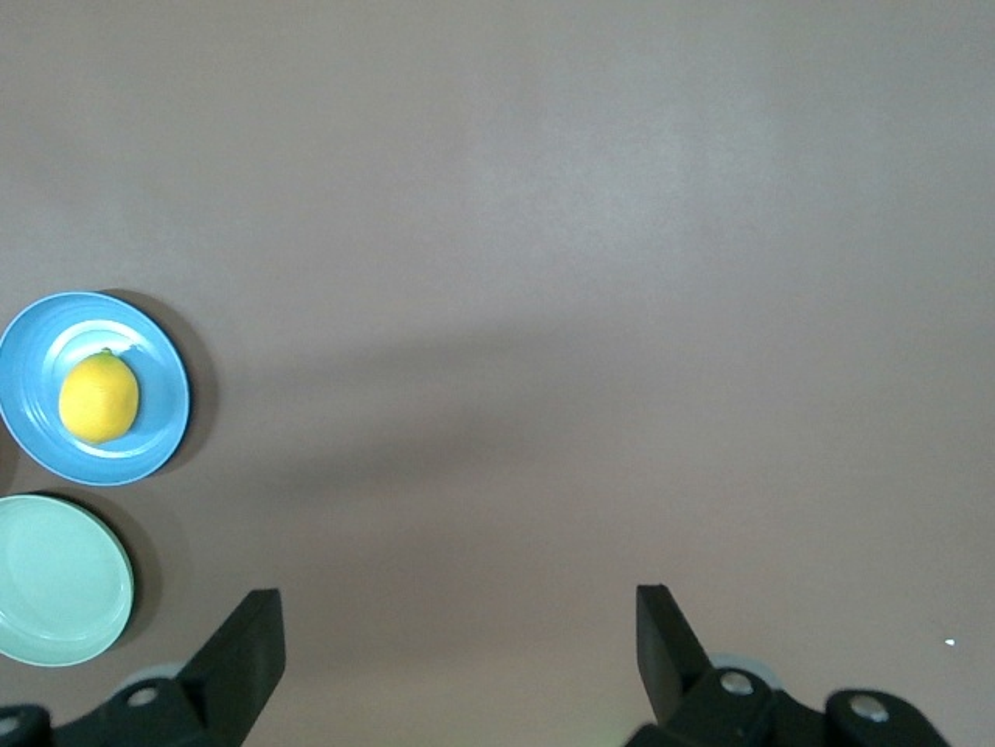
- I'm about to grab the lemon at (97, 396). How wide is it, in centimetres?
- Approx. 7.9 cm.
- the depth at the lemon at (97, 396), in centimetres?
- Approx. 55.8 cm.
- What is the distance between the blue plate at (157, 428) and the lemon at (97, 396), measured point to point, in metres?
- Approx. 0.071 m.
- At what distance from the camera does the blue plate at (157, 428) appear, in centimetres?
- Approx. 61.4 cm.
